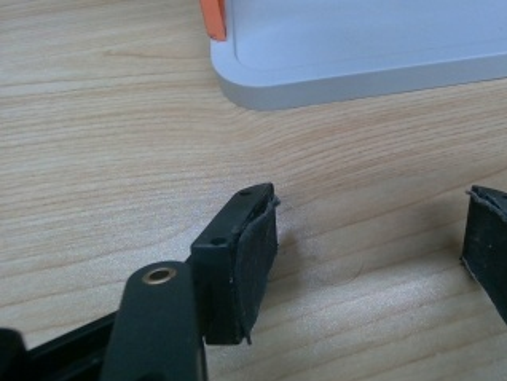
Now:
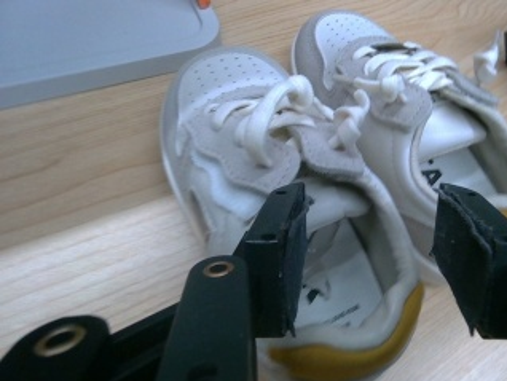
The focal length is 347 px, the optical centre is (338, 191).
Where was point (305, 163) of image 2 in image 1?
out of view
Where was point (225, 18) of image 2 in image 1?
out of view
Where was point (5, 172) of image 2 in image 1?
out of view
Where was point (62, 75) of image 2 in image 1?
out of view
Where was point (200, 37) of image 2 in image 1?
out of view
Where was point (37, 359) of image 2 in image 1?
on the gripper
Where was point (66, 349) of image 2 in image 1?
on the gripper
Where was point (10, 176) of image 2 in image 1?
out of view
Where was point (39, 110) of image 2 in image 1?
out of view
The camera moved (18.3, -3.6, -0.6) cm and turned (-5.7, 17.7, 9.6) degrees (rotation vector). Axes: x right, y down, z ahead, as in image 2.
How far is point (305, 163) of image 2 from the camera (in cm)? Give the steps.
Same point in image 1: out of view, so can't triangulate
Depth ≈ 9.2 cm
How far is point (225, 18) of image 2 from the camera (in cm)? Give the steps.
Same point in image 1: out of view, so can't triangulate
Depth ≈ 21.8 cm
